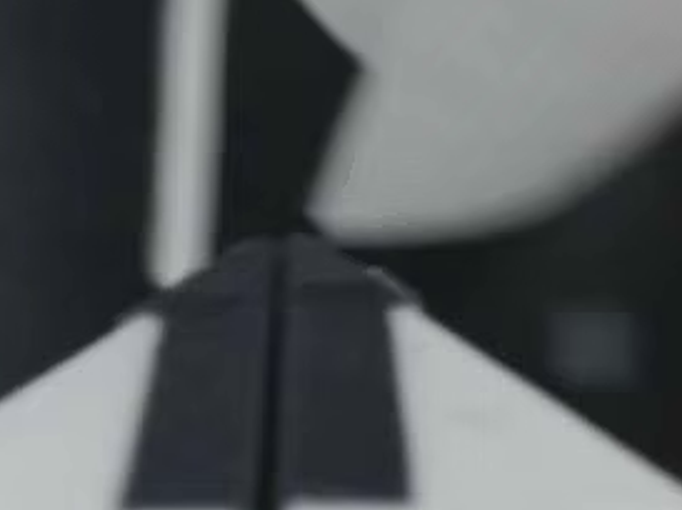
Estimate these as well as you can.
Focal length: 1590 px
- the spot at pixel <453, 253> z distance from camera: 41.4 cm
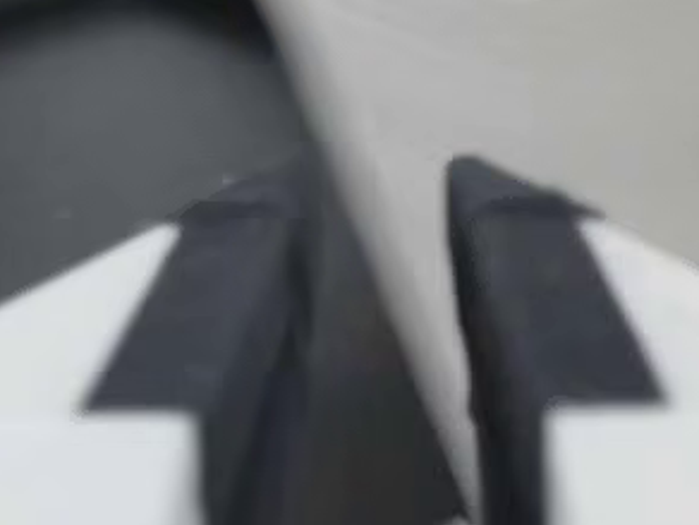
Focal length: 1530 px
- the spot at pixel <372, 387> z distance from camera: 55.3 cm
